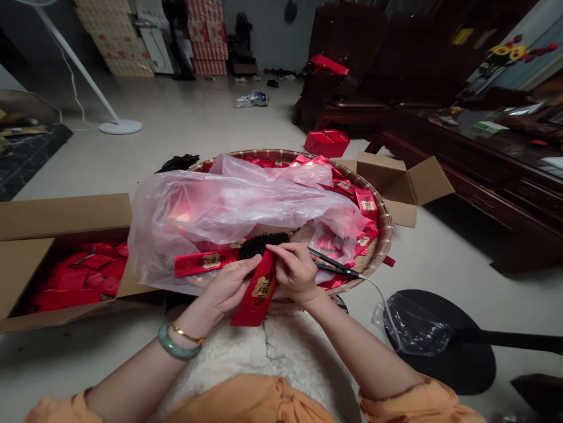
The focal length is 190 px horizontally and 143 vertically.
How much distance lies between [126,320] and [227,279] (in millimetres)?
690

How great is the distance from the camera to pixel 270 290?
30.1cm

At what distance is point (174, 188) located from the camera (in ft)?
1.034

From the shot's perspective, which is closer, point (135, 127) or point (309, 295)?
point (309, 295)

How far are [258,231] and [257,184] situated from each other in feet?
0.637

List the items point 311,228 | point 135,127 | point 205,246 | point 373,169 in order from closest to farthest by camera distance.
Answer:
point 205,246 → point 311,228 → point 373,169 → point 135,127

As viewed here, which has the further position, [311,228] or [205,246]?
[311,228]

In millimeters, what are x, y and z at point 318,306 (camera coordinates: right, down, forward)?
(57, 196, 295)

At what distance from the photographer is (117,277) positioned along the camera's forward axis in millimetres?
576

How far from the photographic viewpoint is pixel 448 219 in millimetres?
1229

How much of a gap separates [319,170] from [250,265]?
0.420 metres

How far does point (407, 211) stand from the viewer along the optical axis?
861 mm

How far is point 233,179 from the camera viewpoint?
1.067 feet

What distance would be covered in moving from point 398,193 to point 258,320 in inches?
42.06

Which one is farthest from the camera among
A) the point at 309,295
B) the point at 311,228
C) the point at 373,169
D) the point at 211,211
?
the point at 373,169

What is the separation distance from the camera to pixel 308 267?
284 mm

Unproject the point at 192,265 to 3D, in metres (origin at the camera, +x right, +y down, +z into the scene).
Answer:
(-0.193, 0.153, 0.396)

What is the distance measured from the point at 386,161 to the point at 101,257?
4.870 ft

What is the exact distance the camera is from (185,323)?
0.834 ft

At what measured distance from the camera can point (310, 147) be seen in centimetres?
163.4

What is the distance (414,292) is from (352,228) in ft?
2.293

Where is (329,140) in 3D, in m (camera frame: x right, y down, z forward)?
(0.399, -0.791, 1.590)

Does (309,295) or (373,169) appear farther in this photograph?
(373,169)
